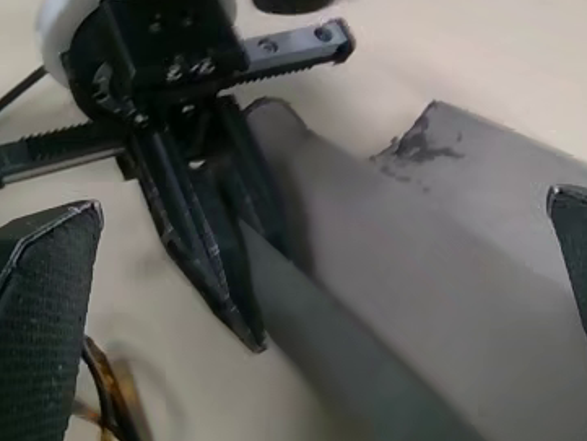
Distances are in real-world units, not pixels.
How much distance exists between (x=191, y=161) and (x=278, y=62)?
4.1 cm

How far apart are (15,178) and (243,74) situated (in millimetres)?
72

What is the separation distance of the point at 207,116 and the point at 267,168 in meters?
0.025

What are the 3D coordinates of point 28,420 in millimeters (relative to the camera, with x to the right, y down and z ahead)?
(-30, 22, 72)

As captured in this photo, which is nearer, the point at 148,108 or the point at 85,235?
the point at 85,235

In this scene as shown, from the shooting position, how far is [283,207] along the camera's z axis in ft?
0.617

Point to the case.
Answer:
[449,231]

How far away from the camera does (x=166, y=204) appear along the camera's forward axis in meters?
0.177

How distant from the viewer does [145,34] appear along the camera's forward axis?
0.546ft

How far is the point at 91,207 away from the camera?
98mm

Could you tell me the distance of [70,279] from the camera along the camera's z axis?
87 millimetres

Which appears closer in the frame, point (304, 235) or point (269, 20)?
point (304, 235)

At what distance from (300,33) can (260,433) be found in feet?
0.402

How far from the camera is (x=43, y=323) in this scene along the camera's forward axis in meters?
0.077

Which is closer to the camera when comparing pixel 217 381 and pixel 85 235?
pixel 85 235

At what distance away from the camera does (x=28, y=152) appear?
0.597ft

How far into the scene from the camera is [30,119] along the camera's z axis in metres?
0.327

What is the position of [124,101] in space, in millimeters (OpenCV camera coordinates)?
(-47, -33, 173)
